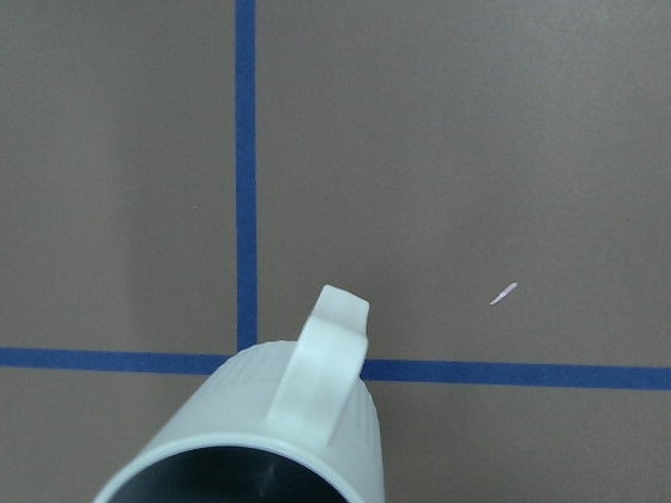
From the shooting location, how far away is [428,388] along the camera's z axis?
25.2 centimetres

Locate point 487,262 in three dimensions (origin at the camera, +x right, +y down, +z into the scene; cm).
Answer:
(6.8, 0.5, 24.9)

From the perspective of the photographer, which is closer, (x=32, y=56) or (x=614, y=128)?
(x=614, y=128)

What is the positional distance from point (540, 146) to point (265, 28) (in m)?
0.139

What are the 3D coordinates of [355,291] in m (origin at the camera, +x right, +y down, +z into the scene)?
(0.009, 0.019, 0.257)

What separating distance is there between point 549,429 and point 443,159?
0.424ft

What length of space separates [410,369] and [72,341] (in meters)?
0.167

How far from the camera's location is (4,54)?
0.925 feet

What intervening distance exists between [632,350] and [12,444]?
30.0 cm

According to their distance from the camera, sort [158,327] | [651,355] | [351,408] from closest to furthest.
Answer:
[351,408]
[651,355]
[158,327]

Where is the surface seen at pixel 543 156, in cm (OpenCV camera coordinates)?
(9.2, -4.2, 24.7)

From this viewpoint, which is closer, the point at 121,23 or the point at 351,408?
the point at 351,408

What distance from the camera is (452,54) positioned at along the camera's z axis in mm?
253

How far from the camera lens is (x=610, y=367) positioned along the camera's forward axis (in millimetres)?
242

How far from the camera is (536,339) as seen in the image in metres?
0.246

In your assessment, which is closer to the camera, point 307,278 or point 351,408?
point 351,408

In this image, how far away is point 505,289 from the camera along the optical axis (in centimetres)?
24.8

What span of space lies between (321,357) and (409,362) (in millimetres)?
115

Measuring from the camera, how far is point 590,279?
0.244 meters

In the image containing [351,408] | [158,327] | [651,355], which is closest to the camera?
[351,408]

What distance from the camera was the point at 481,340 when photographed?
249 millimetres

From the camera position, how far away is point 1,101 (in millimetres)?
282

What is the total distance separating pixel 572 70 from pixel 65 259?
0.255 meters
